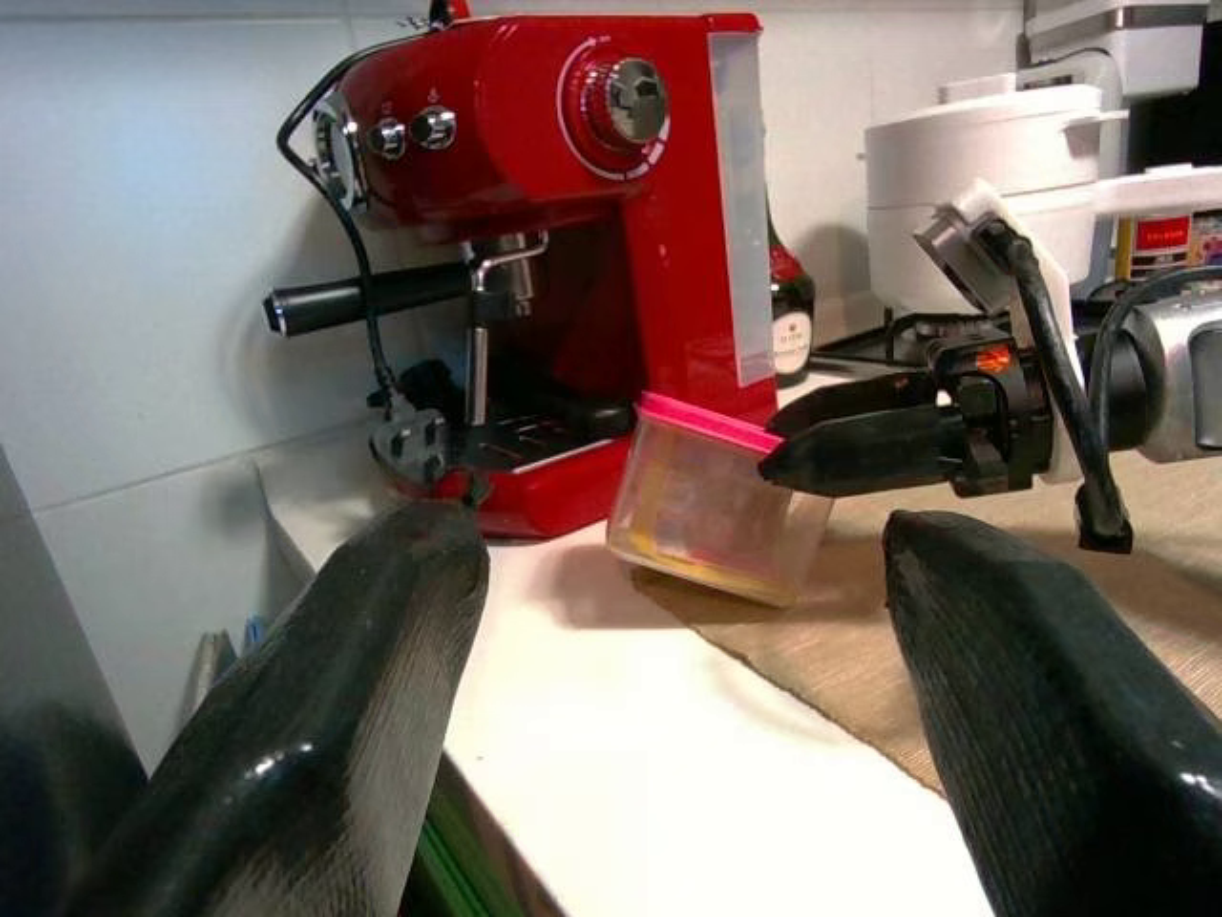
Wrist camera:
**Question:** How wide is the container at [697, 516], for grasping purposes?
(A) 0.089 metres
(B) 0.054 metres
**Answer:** A

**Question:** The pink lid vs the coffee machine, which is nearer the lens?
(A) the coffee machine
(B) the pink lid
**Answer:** B

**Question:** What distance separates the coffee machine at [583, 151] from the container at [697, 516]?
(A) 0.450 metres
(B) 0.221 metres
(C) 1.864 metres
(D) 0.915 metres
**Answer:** B

